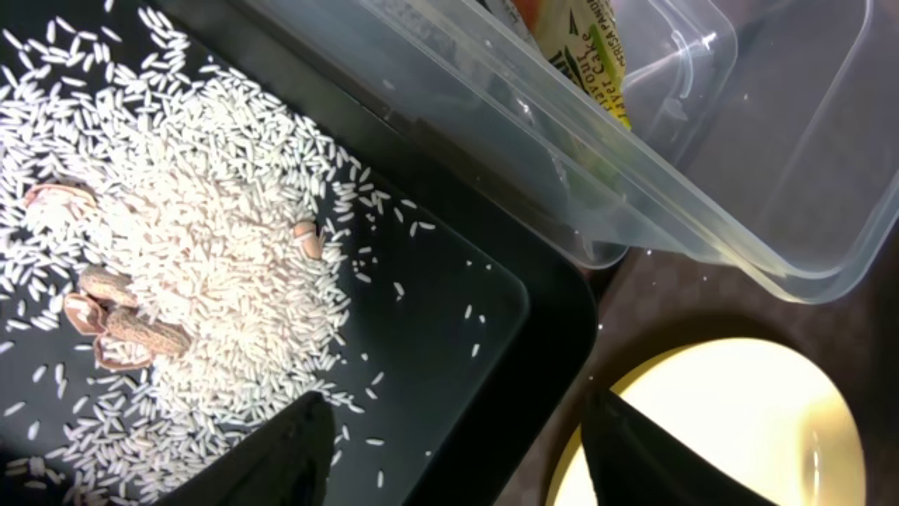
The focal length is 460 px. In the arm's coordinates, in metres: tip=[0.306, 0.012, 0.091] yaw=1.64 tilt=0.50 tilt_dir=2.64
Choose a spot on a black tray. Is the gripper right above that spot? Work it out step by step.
Black tray: pixel (464, 406)
Where the gripper would land: (383, 324)
Gap right in the image ≈ 0.036 m
Gap up in the image ≈ -0.039 m
Image right, in the arm's axes = (cos(yaw), sin(yaw)) = (cos(1.64), sin(1.64)) = (-0.069, 0.998)
Image up, in the arm's axes = (-sin(yaw), cos(yaw)) = (-0.998, -0.069)
Move = gap right × image right + gap up × image up = 0.036 × (-0.069, 0.998) + (-0.039) × (-0.998, -0.069) = (0.036, 0.039) m
Target = tip + move = (0.306, 0.012) + (0.036, 0.039) = (0.342, 0.051) m
Length of the move = √(0.036² + 0.039²) = 0.053 m
Lined up (within 0.02 m)? 0.053 ≥ 0.02, so no
